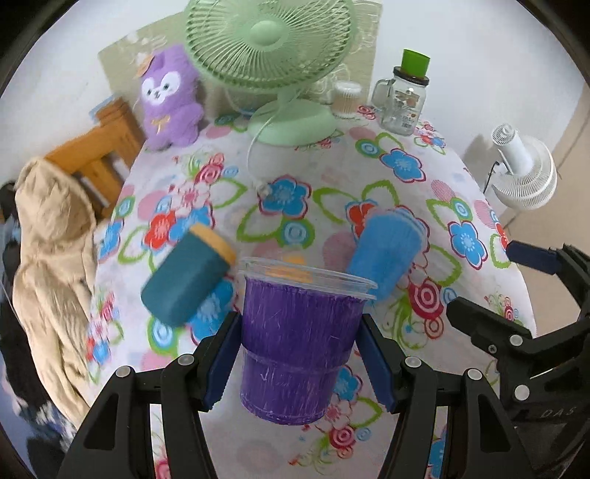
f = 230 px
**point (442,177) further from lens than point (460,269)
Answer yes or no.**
Yes

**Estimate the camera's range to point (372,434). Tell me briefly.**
17.4 centimeters, roughly.

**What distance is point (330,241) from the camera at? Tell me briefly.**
About 27.7 centimeters.

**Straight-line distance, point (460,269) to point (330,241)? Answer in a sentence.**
They're about 19.0 centimeters apart.

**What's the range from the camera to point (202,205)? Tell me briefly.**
Roughly 30.9 centimeters.

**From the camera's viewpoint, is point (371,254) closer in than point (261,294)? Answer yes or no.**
No

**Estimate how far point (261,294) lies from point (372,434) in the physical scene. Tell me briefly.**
~21.2 centimeters

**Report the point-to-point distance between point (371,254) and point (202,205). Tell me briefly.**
About 24.5 centimeters.

